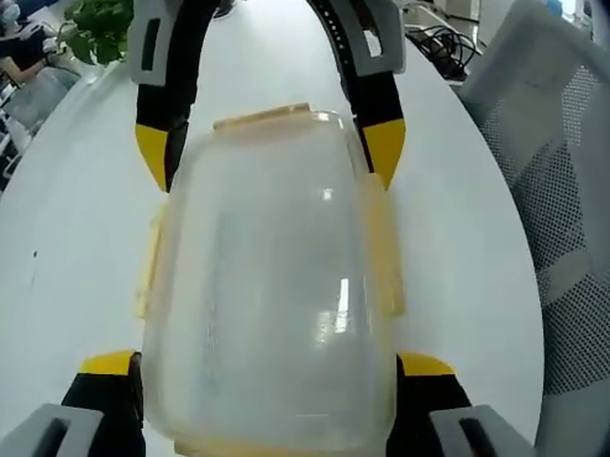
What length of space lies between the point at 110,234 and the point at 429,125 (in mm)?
347

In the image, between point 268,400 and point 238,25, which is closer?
point 268,400

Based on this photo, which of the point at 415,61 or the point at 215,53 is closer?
the point at 415,61

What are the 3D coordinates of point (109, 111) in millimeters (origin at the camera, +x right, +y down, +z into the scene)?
(-386, -241, 379)

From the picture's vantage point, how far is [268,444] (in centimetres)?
10.4

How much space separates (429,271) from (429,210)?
48 mm

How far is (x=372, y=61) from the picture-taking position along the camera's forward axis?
8.7cm

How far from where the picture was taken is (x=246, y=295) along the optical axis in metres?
0.154

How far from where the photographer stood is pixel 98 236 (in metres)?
0.227

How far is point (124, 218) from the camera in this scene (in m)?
0.230

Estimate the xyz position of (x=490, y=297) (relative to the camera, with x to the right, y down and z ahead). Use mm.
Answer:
(134, 47, 147)

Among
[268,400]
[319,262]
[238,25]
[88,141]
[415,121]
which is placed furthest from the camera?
[238,25]

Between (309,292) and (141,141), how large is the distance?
0.417 ft

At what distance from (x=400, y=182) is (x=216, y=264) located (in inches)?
5.99

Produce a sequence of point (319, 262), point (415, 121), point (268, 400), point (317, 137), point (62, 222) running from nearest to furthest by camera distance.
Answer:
point (268, 400), point (319, 262), point (317, 137), point (415, 121), point (62, 222)

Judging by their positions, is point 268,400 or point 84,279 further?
point 84,279

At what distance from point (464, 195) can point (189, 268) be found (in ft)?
0.715

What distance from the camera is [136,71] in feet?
0.282

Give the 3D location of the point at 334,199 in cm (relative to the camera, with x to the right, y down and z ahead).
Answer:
(1.9, -1.9, 17.3)

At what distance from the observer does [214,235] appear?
0.174 m

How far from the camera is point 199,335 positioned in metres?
0.144

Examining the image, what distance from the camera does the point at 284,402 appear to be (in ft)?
0.398

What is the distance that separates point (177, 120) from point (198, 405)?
0.161m
